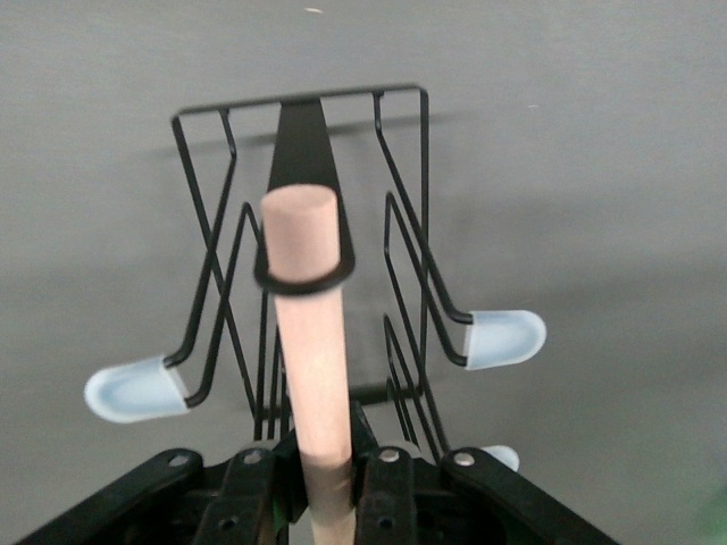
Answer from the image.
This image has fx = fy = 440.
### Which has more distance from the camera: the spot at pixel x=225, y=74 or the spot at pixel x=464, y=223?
the spot at pixel x=464, y=223

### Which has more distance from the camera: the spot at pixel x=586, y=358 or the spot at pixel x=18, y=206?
the spot at pixel x=586, y=358

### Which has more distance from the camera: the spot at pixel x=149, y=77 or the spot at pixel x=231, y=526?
the spot at pixel x=149, y=77

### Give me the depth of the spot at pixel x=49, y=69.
~27.6 centimetres

